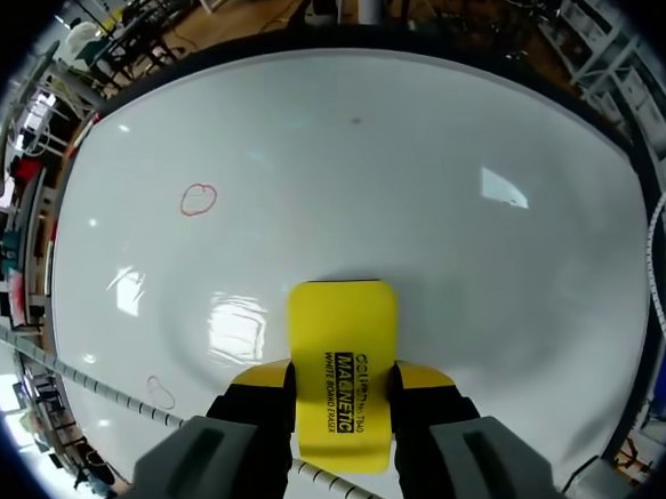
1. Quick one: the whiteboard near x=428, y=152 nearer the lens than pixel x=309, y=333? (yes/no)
no
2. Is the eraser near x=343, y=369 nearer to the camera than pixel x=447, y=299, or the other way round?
the eraser near x=343, y=369
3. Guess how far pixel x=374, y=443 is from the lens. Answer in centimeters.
roughly 8.2 centimeters
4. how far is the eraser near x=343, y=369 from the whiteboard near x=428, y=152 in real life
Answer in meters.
roughly 0.132 meters
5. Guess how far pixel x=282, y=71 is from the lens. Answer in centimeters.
roughly 16.0 centimeters
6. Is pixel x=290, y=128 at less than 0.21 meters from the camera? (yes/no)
yes
